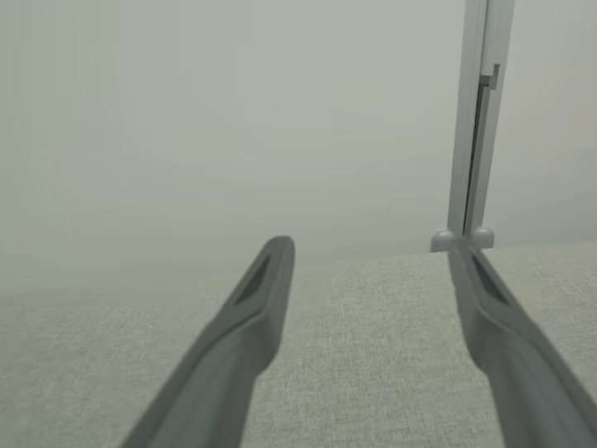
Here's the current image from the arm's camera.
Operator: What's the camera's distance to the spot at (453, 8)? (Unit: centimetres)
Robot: 51.4 cm.
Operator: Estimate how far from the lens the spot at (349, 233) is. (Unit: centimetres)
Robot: 67.5 cm.
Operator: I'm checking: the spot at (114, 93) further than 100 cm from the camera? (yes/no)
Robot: No.
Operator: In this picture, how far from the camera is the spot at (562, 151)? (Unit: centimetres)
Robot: 58.9 cm.
